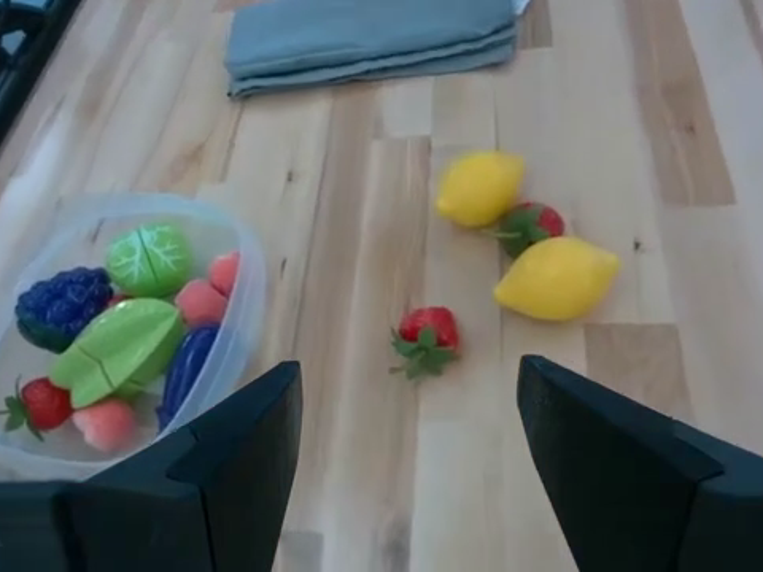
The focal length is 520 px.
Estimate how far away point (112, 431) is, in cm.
28.0
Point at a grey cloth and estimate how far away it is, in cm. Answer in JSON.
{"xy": [307, 42], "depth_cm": 42.1}
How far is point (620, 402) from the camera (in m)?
0.08
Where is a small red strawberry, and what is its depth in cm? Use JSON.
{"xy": [533, 221], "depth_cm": 28.1}
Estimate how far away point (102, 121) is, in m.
0.46
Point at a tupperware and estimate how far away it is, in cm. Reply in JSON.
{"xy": [2, 363], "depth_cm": 30.8}
